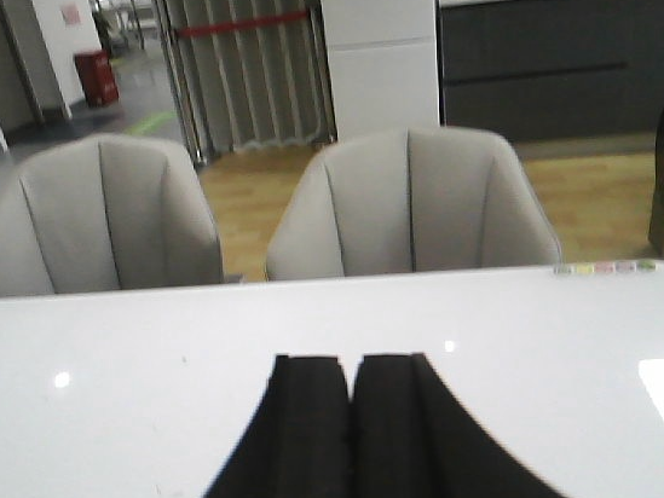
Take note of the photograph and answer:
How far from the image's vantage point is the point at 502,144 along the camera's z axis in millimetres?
1009

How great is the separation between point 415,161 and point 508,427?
550 millimetres

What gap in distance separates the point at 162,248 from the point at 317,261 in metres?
0.359

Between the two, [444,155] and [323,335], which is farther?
[444,155]

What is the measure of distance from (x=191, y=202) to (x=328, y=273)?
1.015 feet

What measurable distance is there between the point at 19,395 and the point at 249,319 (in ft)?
0.976

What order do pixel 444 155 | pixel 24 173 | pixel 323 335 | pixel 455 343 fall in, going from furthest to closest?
pixel 24 173 → pixel 444 155 → pixel 323 335 → pixel 455 343

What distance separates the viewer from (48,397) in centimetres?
74.6

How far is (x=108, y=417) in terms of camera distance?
2.294ft

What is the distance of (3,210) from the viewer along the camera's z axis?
118.0 centimetres

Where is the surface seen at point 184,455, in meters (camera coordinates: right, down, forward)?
(-0.154, 0.215, 0.632)

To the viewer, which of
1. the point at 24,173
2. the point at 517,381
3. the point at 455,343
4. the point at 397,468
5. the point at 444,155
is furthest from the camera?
the point at 24,173

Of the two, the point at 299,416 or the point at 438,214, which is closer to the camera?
the point at 299,416

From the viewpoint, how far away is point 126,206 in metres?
1.219

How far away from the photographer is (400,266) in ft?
3.532

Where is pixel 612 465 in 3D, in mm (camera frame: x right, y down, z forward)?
(259, 200, 553)

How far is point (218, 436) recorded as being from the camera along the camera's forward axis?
0.649m

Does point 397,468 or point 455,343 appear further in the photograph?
point 455,343

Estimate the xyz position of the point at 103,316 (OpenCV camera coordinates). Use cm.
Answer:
(-34.2, 10.0, 90.4)

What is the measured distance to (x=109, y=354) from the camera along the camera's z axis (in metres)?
0.811

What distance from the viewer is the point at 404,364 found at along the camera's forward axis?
0.369 feet

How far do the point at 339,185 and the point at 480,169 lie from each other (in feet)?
0.799

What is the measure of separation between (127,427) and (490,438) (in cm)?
66.6
